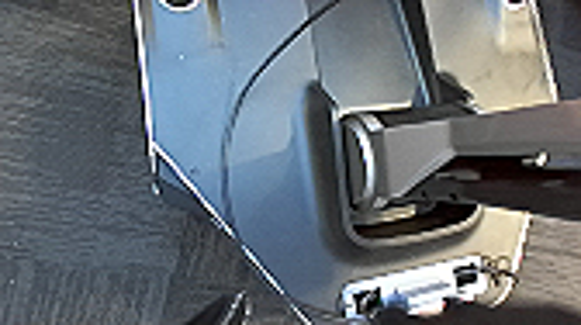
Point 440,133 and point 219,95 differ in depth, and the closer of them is point 440,133.
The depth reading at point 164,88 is 38 centimetres.
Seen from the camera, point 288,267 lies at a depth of 40 centimetres.
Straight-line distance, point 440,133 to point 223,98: 26 centimetres.
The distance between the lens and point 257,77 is 41 centimetres.
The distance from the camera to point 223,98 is 40 centimetres.
